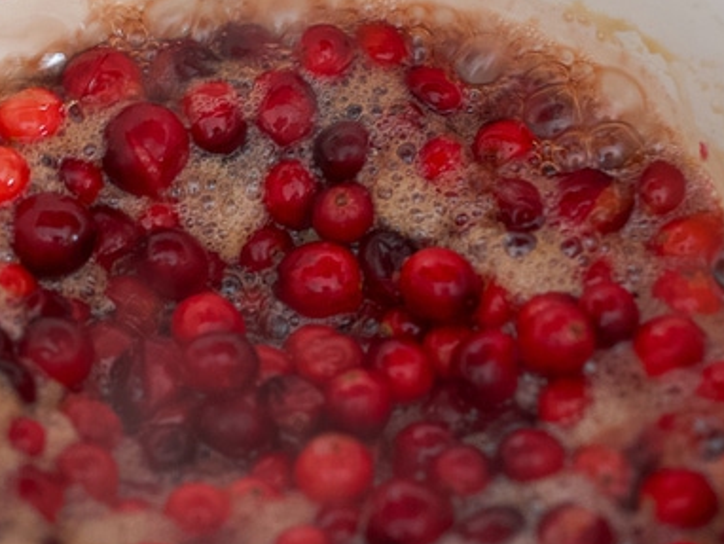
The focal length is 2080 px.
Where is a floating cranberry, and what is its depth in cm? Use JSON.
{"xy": [144, 148], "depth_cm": 40.7}
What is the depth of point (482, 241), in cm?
40.6
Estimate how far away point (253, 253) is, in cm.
40.2
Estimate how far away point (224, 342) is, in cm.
37.4
